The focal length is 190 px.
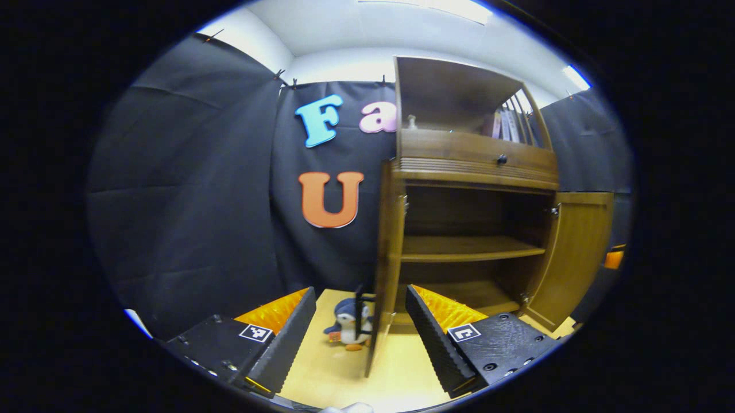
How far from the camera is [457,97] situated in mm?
585

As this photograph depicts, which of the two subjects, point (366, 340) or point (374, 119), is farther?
point (374, 119)

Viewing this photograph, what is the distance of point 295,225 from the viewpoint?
2.709 feet

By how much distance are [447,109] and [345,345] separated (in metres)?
1.130

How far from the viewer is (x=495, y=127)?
52.2cm

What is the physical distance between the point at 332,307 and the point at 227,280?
442 mm

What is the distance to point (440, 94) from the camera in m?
0.596

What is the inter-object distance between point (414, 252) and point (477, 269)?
49.9 cm

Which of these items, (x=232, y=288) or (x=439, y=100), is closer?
(x=232, y=288)

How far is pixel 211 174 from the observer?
0.446m

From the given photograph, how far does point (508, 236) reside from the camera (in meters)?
0.576

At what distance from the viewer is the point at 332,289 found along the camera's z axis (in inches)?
32.37

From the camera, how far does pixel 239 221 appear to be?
1.909 feet

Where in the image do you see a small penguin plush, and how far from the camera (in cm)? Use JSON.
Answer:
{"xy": [347, 328], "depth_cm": 41.0}

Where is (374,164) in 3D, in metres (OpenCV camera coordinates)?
(0.041, -0.235, 0.810)

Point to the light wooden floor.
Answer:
(396, 367)

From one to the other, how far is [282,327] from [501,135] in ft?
2.756

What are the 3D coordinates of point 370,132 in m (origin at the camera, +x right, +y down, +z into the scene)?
(0.021, -0.415, 0.802)

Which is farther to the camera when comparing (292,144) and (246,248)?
(292,144)
